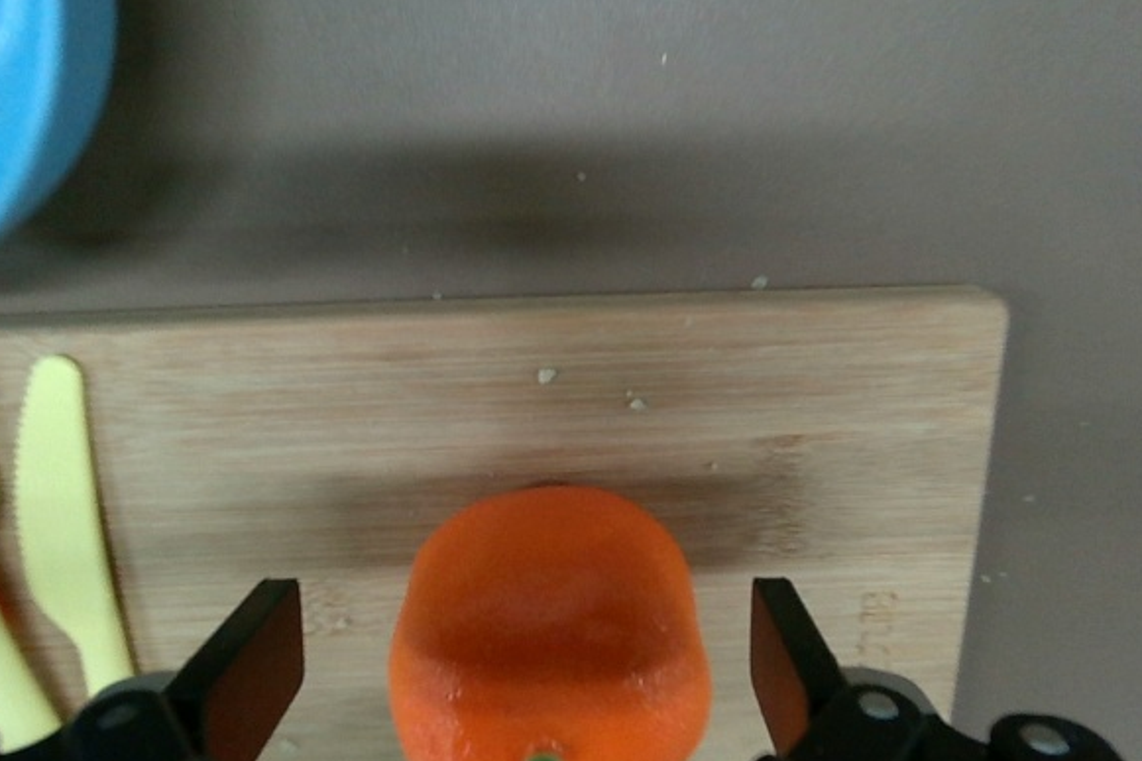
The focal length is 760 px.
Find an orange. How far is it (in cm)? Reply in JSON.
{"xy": [547, 616], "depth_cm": 15.4}
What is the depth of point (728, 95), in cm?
18.5
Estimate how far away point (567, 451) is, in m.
0.196
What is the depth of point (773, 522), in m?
0.204
